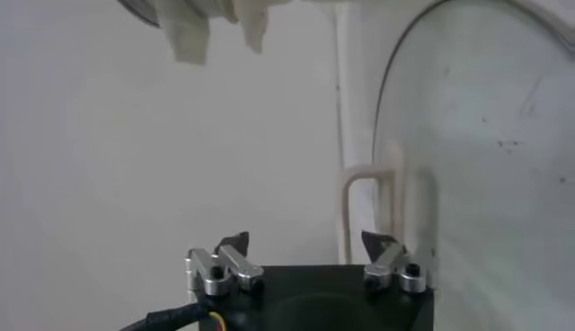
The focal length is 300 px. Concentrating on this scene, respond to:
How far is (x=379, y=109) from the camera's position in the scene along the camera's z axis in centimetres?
33.8

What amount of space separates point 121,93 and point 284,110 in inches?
12.57

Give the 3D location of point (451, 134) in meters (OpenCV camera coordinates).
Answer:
(0.106, -0.022, 0.193)

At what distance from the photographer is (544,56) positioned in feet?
0.40

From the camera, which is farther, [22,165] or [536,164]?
[22,165]

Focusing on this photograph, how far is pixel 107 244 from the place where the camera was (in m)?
0.64

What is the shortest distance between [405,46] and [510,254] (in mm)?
181

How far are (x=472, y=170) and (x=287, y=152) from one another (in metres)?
0.44

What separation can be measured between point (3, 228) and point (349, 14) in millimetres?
799

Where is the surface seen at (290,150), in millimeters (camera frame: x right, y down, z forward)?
(1, -36, 602)

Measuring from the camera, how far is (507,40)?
5.47 inches

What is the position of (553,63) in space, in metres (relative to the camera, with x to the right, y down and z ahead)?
(0.106, -0.042, 0.118)

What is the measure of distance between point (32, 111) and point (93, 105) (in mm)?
116

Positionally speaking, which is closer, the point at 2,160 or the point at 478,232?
the point at 478,232

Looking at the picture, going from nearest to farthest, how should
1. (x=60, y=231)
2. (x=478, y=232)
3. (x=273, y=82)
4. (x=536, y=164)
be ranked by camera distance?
(x=536, y=164)
(x=478, y=232)
(x=273, y=82)
(x=60, y=231)

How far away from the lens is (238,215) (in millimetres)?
631

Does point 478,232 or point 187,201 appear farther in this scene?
point 187,201

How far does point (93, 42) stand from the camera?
0.55m

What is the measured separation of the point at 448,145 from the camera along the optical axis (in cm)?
19.8

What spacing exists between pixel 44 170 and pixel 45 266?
0.728 feet

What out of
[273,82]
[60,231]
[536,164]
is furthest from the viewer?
[60,231]

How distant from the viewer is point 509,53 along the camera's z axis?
0.14 metres

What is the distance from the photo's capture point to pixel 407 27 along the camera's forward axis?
24.7cm
